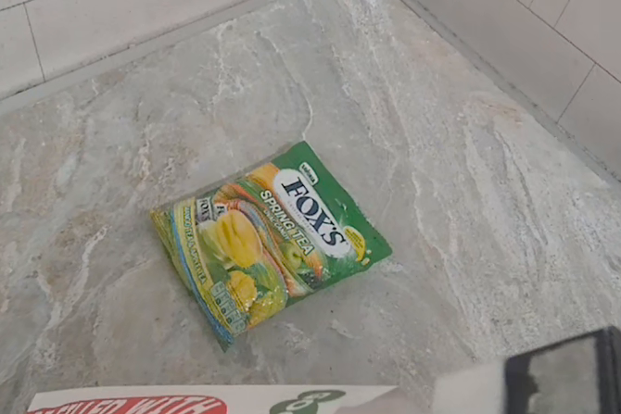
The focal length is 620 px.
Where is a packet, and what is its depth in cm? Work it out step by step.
Location: (272, 234)
Edge pixels: (184, 281), (346, 192)
Span in pixels = sqrt((346 - 184)^2 + (281 - 192)^2) = 185 px
True span ≈ 16.3 cm
Depth = focal length * true span / span in pixels = 620 * 16.3 / 185 = 54.6 cm
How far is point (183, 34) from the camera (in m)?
0.674
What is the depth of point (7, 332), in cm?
47.1
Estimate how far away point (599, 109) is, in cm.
69.6
